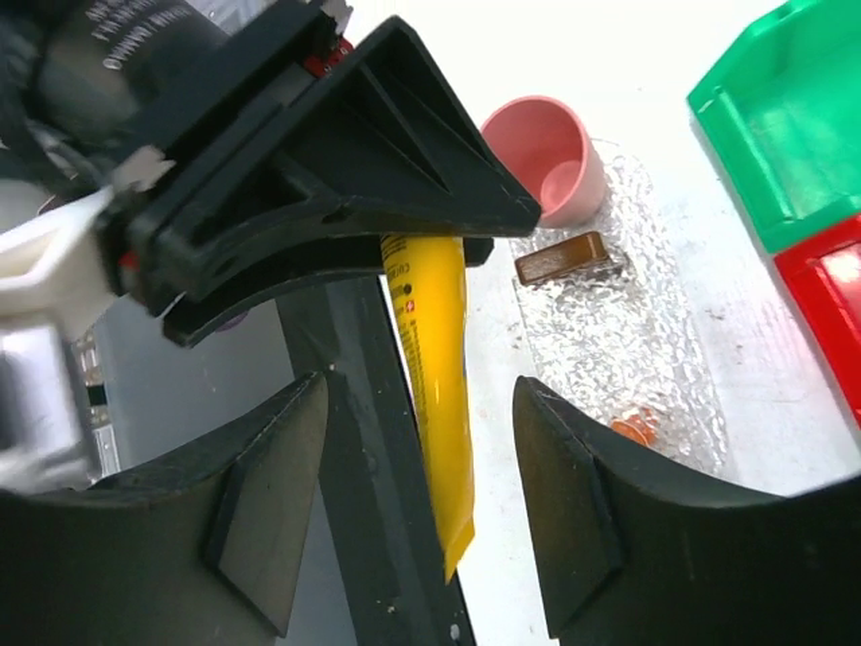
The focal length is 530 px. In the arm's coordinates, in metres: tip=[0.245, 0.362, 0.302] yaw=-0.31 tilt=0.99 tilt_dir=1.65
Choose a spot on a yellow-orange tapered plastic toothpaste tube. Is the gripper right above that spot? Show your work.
Yellow-orange tapered plastic toothpaste tube: at (425, 268)
Spot straight below the gripper: (446, 382)
Offset right in the picture ~ -0.007 m
Offset up in the picture ~ 0.036 m
Picture right, in the arm's axes = (cos(yaw), sin(yaw)) = (cos(-0.31), sin(-0.31)) = (0.952, -0.305)
Picture up, in the arm's axes = (-sin(yaw), cos(yaw)) = (0.305, 0.952)
Move = offset right * picture right + offset up * picture up = -0.007 * (0.952, -0.305) + 0.036 * (0.305, 0.952) = (0.004, 0.036) m
New position = tip + move = (0.245, 0.362) + (0.004, 0.036) = (0.249, 0.398) m
Distance to move = sqrt(0.004**2 + 0.036**2) = 0.036 m
Lined up (within 0.02 m)? 0.036 >= 0.02, so no
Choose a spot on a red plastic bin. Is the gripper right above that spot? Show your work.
Red plastic bin: at (821, 269)
Spot straight below the gripper: (446, 382)
Offset right in the picture ~ 0.126 m
Offset up in the picture ~ 0.053 m
Picture right, in the arm's axes = (cos(yaw), sin(yaw)) = (cos(-0.31), sin(-0.31)) = (0.952, -0.305)
Picture up, in the arm's axes = (-sin(yaw), cos(yaw)) = (0.305, 0.952)
Move = offset right * picture right + offset up * picture up = 0.126 * (0.952, -0.305) + 0.053 * (0.305, 0.952) = (0.136, 0.012) m
New position = tip + move = (0.245, 0.362) + (0.136, 0.012) = (0.381, 0.374) m
Distance to move = sqrt(0.136**2 + 0.012**2) = 0.137 m
Lined up (within 0.02 m)? 0.137 >= 0.02, so no
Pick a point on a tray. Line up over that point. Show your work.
Tray: at (775, 106)
Spot straight below the gripper: (446, 382)
Offset right in the picture ~ 0.106 m
Offset up in the picture ~ 0.167 m
Picture right, in the arm's axes = (cos(yaw), sin(yaw)) = (cos(-0.31), sin(-0.31)) = (0.952, -0.305)
Picture up, in the arm's axes = (-sin(yaw), cos(yaw)) = (0.305, 0.952)
Move = offset right * picture right + offset up * picture up = 0.106 * (0.952, -0.305) + 0.167 * (0.305, 0.952) = (0.152, 0.127) m
New position = tip + move = (0.245, 0.362) + (0.152, 0.127) = (0.397, 0.489) m
Distance to move = sqrt(0.152**2 + 0.127**2) = 0.198 m
Lined up already (within 0.02 m)? 0.198 >= 0.02, so no
